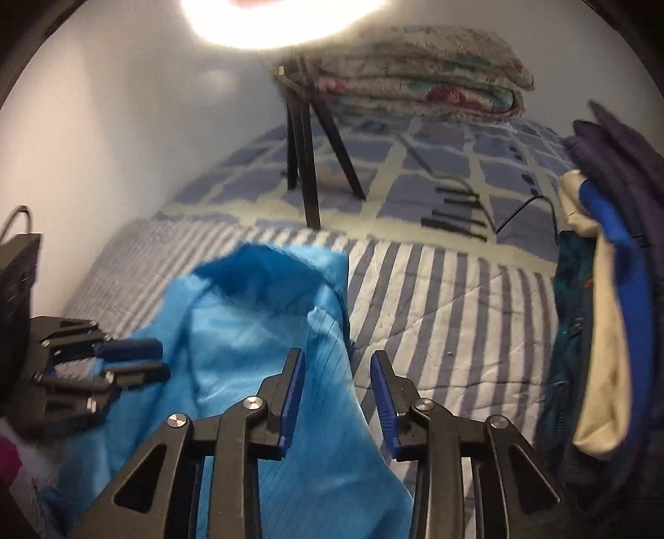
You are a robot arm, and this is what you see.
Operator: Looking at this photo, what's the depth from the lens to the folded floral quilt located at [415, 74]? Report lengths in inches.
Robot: 21.6 inches
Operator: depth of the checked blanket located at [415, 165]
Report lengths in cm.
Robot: 36.9 centimeters
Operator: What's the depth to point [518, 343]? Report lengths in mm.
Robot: 153 millimeters
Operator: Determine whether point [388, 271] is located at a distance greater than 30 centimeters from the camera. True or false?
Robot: false
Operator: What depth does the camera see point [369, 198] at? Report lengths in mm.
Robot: 311 millimeters
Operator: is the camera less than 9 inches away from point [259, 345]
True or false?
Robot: true
